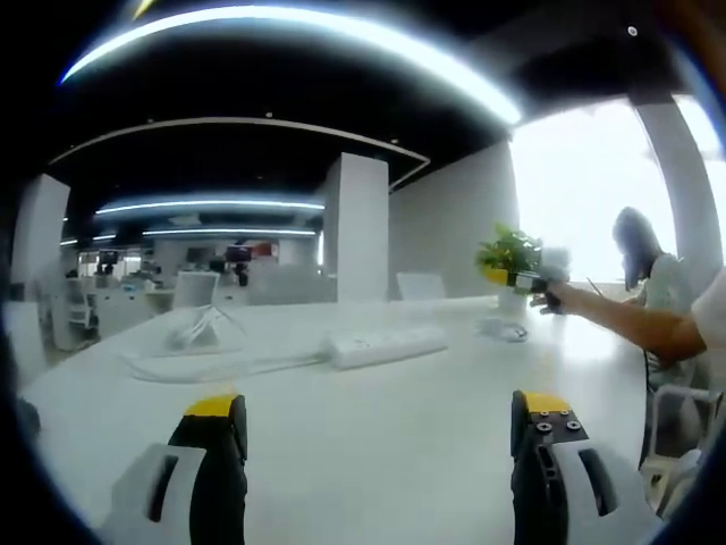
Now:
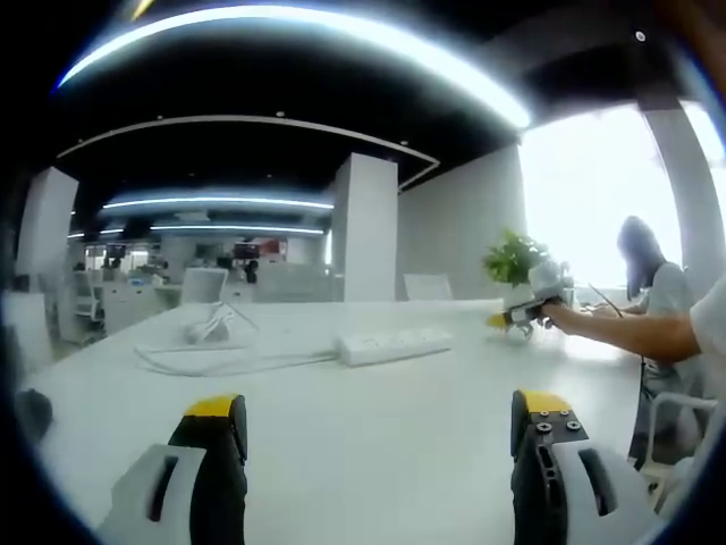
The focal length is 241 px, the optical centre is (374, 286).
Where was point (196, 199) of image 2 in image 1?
[188, 202]
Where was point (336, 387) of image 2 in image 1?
[328, 392]
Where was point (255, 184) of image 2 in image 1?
[246, 186]
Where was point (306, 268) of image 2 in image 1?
[298, 270]
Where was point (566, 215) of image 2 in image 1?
[559, 210]
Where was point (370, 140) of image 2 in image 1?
[360, 139]
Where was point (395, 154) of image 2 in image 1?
[385, 153]
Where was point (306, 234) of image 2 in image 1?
[298, 235]
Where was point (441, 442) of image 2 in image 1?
[441, 448]
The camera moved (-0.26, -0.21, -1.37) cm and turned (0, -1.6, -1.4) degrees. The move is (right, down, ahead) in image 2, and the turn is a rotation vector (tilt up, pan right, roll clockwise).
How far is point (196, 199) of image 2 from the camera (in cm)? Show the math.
Same point in image 1: (188, 202)
Lens distortion: too large to triangulate
Depth by eye ≈ 335.7 cm
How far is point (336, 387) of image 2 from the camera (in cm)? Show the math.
Same point in image 1: (328, 392)
Lens distortion: too large to triangulate
Depth by eye ≈ 25.4 cm
